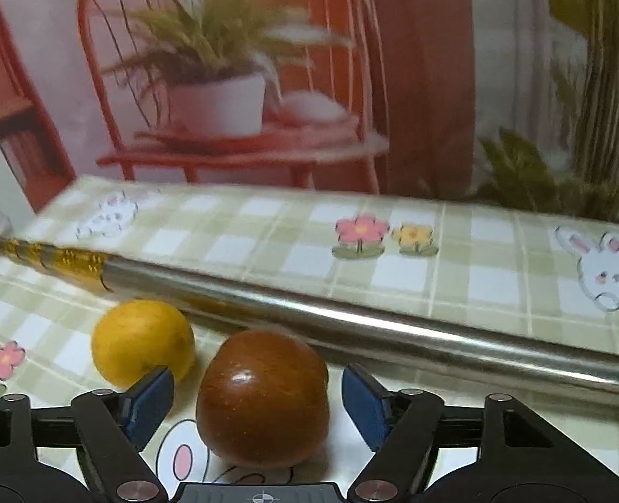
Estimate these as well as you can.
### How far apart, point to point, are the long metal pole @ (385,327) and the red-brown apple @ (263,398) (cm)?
8.2

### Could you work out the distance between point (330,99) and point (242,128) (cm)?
13.0

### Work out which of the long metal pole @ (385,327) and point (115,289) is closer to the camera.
long metal pole @ (385,327)

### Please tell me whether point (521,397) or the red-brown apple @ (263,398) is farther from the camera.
point (521,397)

